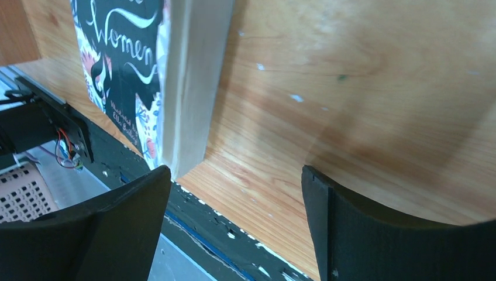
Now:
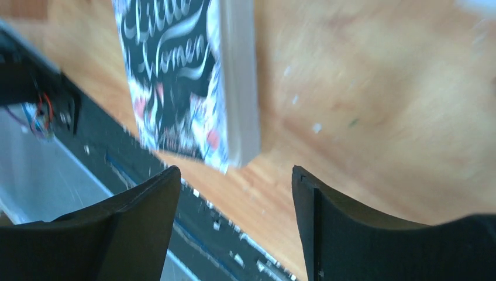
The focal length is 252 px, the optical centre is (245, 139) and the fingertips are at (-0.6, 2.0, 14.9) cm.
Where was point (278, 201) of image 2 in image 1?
[281, 202]
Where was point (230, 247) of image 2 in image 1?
[251, 257]
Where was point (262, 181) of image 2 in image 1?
[258, 180]
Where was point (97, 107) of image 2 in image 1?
[100, 129]
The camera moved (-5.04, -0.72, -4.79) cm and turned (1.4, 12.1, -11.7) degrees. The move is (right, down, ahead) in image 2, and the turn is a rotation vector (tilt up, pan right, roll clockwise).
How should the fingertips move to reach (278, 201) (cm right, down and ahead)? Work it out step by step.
Same point in image 1: (281, 202)
Lens distortion: small
Without the rotation = (281, 202) rotated by (-1.4, -12.1, 11.7) degrees = (214, 209)
Shift in x = 214 - 278 = -64 px
Pixels from centre = 214 - 245 = -31 px
Depth = (focal length * move right - pixels from centre * move ahead) / shift = (252 * (-5.04) - (-31) * (-4.79)) / (-64) = (-1270.08 - 148.49) / (-64) = -1418.57 / (-64) = 22.2 cm
Right of the camera = (x - centre x) * depth / focal length = (278 - 245) * 22.2 / 252 = 2.9 cm
Down from the camera = (y - centre y) * depth / focal length = (201 - 139) * 22.2 / 252 = 5.5 cm
From the fingertips = (right, down, depth) - fingertips = (2.9, 5.5, 22.2) - (-0.6, 2.0, 14.9) = (3.5, 3.5, 7.3) cm
Between the fingers? no
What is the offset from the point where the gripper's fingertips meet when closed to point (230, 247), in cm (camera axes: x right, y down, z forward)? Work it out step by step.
Same point in image 1: (251, 257)
Lens distortion: small
Without the rotation = (251, 257) rotated by (-1.4, -12.1, 11.7) degrees = (171, 261)
Shift in x = 171 - 230 = -59 px
Pixels from centre = 171 - 245 = -74 px
Depth = (focal length * move right - pixels from centre * move ahead) / shift = (252 * (-5.04) - (-74) * (-4.79)) / (-59) = (-1270.08 - 354.46) / (-59) = -1624.54 / (-59) = 27.5 cm
Right of the camera = (x - centre x) * depth / focal length = (230 - 245) * 27.5 / 252 = -1.6 cm
Down from the camera = (y - centre y) * depth / focal length = (247 - 139) * 27.5 / 252 = 11.8 cm
From the fingertips = (right, down, depth) - fingertips = (-1.6, 11.8, 27.5) - (-0.6, 2.0, 14.9) = (-1.0, 9.8, 12.6) cm
Between the fingers? no
